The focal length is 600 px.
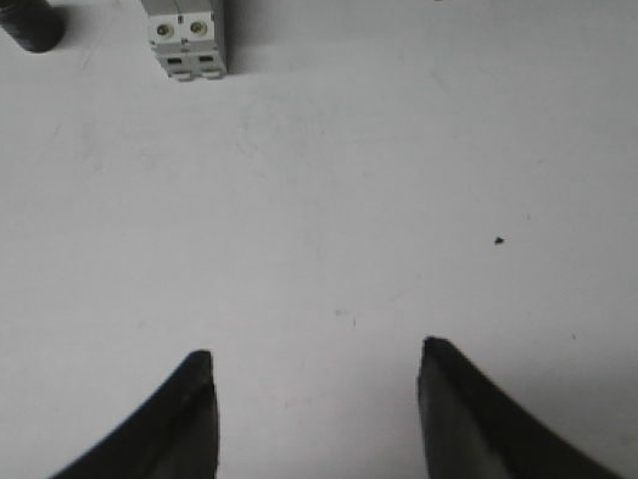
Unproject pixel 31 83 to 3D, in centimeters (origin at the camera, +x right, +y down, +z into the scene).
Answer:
(-17.3, -9.4, 35.9)

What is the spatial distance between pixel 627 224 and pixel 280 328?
0.659 ft

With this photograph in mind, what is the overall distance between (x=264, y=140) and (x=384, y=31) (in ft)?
0.332

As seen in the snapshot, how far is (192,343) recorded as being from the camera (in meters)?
0.325

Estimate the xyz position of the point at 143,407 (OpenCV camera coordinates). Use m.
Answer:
(-0.026, 0.025, 0.091)

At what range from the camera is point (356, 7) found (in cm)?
37.0

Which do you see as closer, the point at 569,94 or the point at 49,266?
the point at 49,266

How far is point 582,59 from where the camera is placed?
36.1 centimetres

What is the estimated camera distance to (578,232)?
33.7 centimetres

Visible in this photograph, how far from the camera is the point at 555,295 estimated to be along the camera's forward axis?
32.9 centimetres

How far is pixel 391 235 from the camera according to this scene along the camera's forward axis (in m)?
0.337

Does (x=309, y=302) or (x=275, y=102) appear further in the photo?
(x=275, y=102)

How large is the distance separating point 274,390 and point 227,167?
12.8 cm

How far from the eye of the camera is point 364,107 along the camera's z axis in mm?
355

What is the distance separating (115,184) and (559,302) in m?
0.257

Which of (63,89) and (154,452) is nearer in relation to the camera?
(154,452)

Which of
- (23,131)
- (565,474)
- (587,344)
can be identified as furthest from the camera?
(23,131)

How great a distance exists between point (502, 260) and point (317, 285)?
103 mm

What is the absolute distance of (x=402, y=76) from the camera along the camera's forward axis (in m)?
0.359

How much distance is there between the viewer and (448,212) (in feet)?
1.114

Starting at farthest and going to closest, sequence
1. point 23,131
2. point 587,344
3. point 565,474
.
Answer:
point 23,131
point 587,344
point 565,474

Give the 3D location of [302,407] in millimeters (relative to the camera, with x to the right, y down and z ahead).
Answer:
(-9, 88, 317)

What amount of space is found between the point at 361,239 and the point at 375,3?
0.151m
